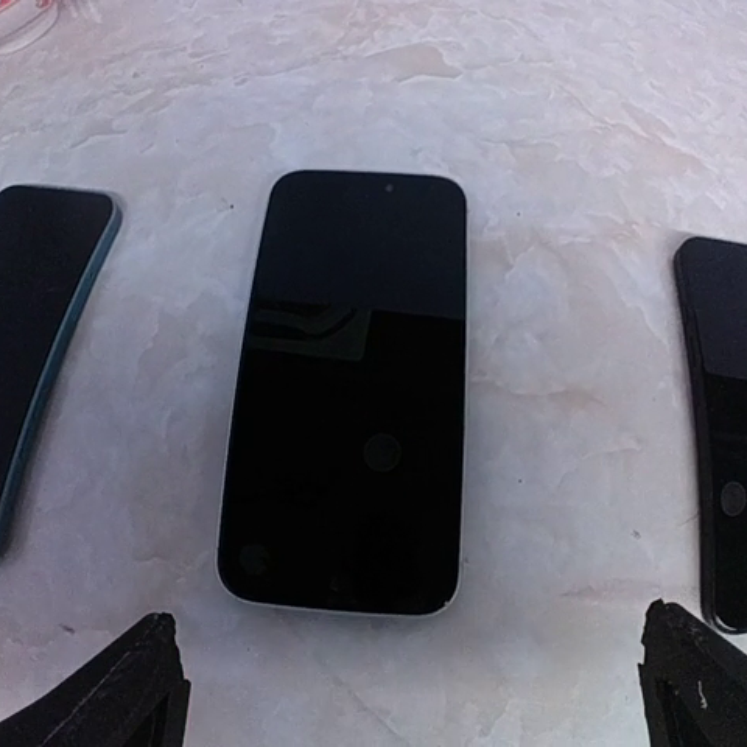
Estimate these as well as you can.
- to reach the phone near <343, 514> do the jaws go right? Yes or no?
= No.
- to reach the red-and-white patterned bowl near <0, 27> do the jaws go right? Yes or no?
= No.
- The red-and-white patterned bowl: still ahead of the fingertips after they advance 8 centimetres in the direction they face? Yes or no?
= Yes.
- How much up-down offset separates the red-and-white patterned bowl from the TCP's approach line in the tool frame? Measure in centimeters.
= up 16.7
